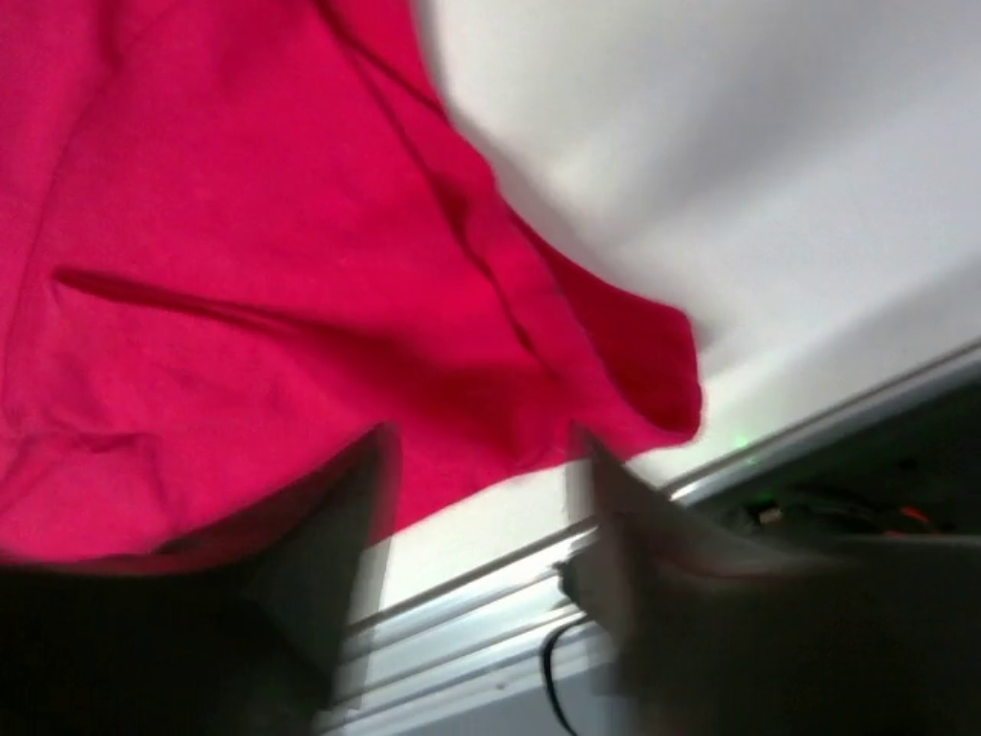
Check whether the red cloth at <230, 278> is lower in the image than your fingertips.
No.
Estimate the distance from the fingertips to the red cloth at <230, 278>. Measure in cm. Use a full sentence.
Right now, the red cloth at <230, 278> is 11.4 centimetres from the gripper tips.
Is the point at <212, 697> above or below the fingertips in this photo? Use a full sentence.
The point at <212, 697> appears below the fingertips in the photo.
